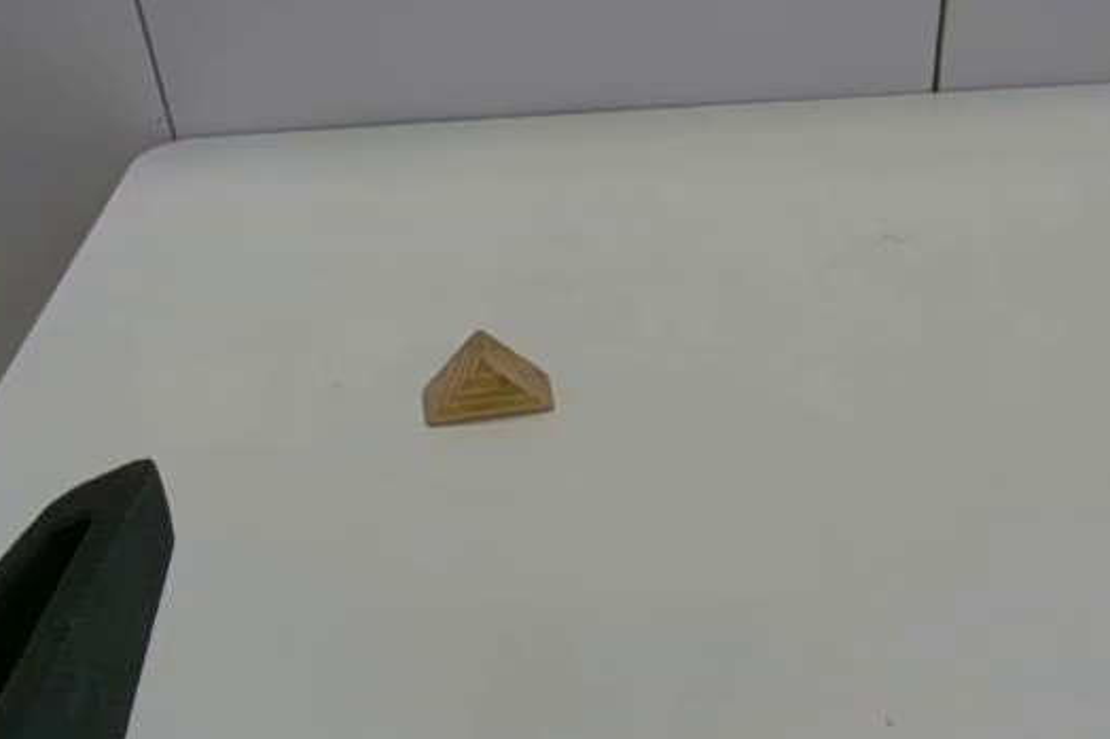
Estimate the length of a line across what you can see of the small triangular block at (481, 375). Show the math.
Physical size ≈ 4.0 cm
Edges: (430, 382), (537, 368)
Apparent size = √((537 − 430)² + (382 − 368)²) = 108 px
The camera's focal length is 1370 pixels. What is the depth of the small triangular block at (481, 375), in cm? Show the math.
Distance = focal length × physical size ÷ apparent size = 1370 × 4.0 ÷ 108 = 50.7 cm
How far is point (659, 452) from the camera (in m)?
0.484
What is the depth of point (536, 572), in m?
0.440
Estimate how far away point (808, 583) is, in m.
0.429
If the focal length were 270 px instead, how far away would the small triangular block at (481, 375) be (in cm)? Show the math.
Distance = focal length × physical size ÷ apparent size = 270 × 4.0 ÷ 108 = 10.0 cm
